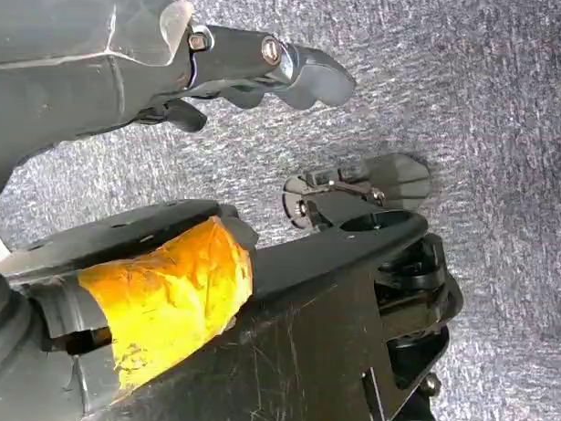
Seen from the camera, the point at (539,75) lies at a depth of 50.0 cm.
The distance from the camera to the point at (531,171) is 52.8 cm.
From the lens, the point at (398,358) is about 21.9 cm away.
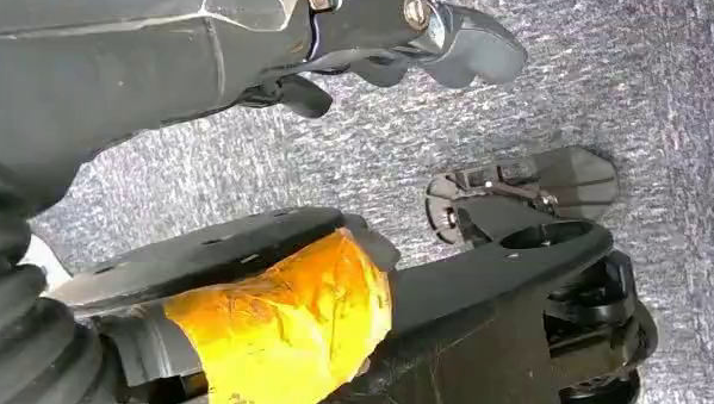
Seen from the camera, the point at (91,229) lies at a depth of 109.5 cm.
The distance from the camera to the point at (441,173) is 66.0 cm.
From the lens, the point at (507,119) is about 60.4 cm away.
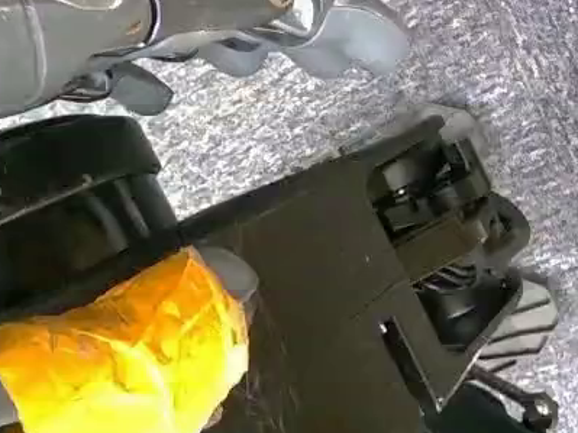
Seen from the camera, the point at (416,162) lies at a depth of 22.9 cm.
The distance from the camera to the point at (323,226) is 17.8 cm.
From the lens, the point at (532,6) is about 56.3 cm away.
